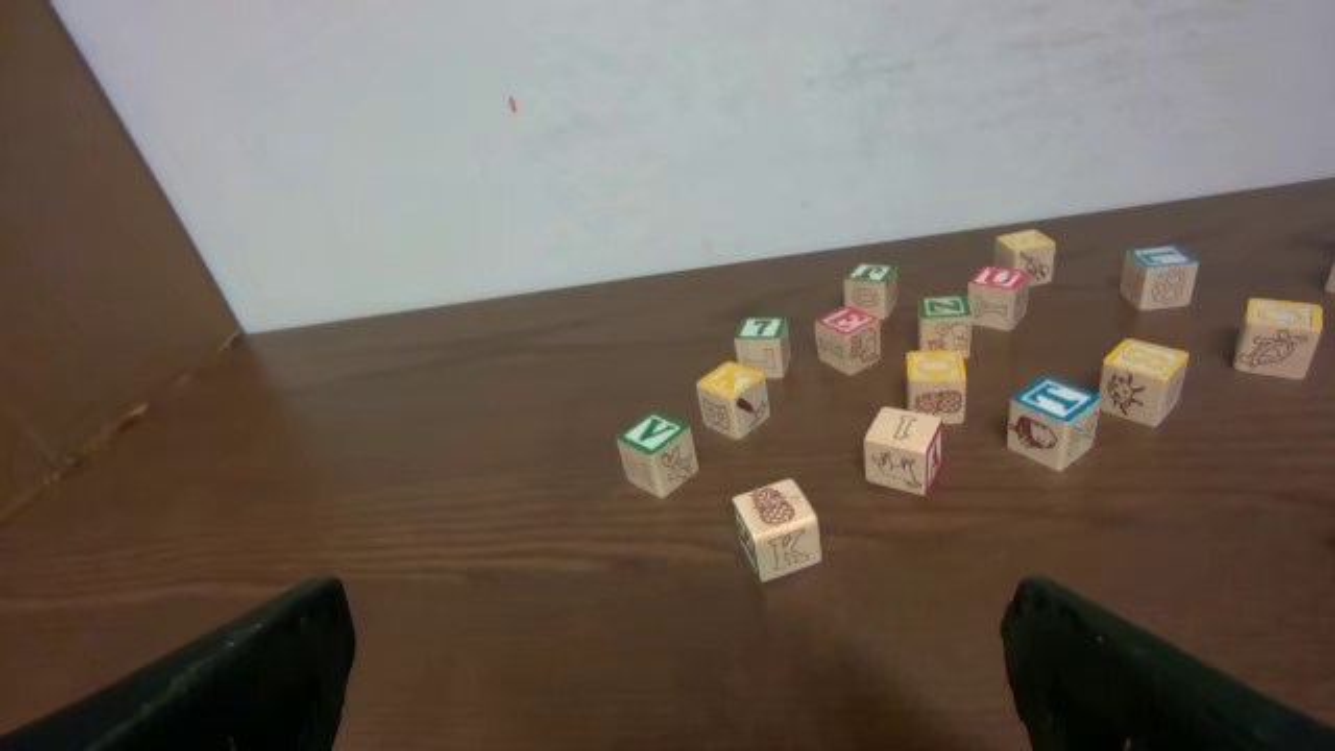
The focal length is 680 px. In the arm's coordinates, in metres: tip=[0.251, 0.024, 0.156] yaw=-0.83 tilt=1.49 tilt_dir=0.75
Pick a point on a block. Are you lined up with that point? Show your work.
Block: at (777, 514)
Spot straight below the gripper: below the image
Error right in the image ~ 0.025 m
Error up in the image ~ 0.160 m
Image right, in the arm's axes = (cos(yaw), sin(yaw)) = (cos(-0.83), sin(-0.83)) = (0.675, -0.738)
Image up, in the arm's axes = (-sin(yaw), cos(yaw)) = (0.738, 0.675)
Move = error right * image right + error up * image up = 0.025 * (0.675, -0.738) + 0.160 * (0.738, 0.675) = (0.135, 0.090) m
Target = tip + move = (0.251, 0.024) + (0.135, 0.090) = (0.386, 0.114) m
Length of the move = sqrt(0.135**2 + 0.090**2) = 0.162 m
Lined up (within 0.02 m)? 0.162 >= 0.02, so no
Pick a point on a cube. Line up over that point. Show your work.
Cube: at (1281, 330)
Spot straight below the gripper: below the image
Error right in the image ~ 0.296 m
Error up in the image ~ 0.244 m
Image right, in the arm's axes = (cos(yaw), sin(yaw)) = (cos(-0.83), sin(-0.83)) = (0.675, -0.738)
Image up, in the arm's axes = (-sin(yaw), cos(yaw)) = (0.738, 0.675)
Move = error right * image right + error up * image up = 0.296 * (0.675, -0.738) + 0.244 * (0.738, 0.675) = (0.380, -0.054) m
Target = tip + move = (0.251, 0.024) + (0.380, -0.054) = (0.631, -0.030) m
Length of the move = sqrt(0.380**2 + (-0.054)**2) = 0.384 m
Lined up before the move (within 0.02 m)? 0.384 >= 0.02, so no
